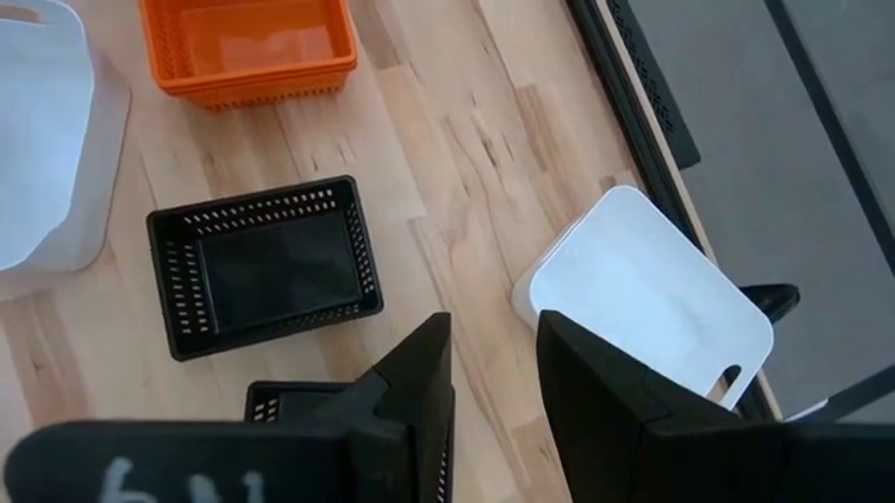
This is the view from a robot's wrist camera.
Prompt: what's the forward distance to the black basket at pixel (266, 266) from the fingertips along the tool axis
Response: About 10.3in.

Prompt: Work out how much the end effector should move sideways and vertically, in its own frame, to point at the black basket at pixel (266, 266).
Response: 6.7in left, 3.5in down.

